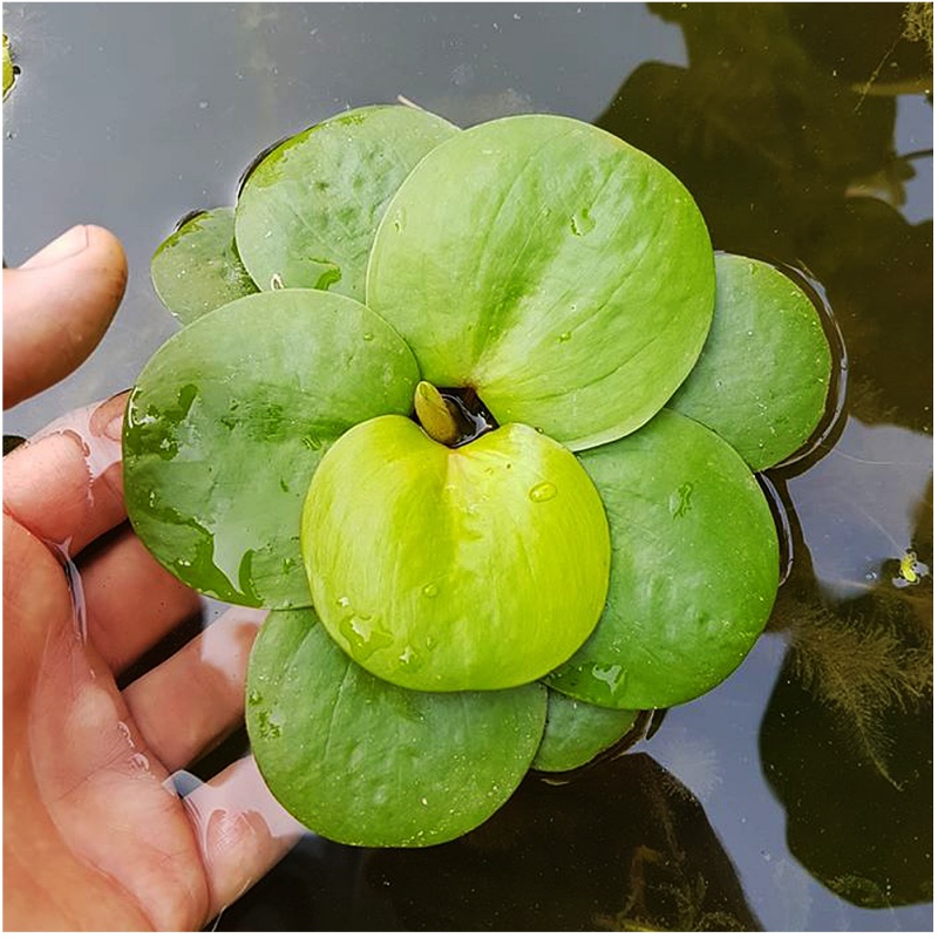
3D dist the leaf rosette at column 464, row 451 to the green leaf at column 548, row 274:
1.6 inches
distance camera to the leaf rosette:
12.5 inches
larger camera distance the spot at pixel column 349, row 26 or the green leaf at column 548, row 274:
The spot at pixel column 349, row 26
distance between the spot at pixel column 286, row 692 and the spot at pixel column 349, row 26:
7.2 inches
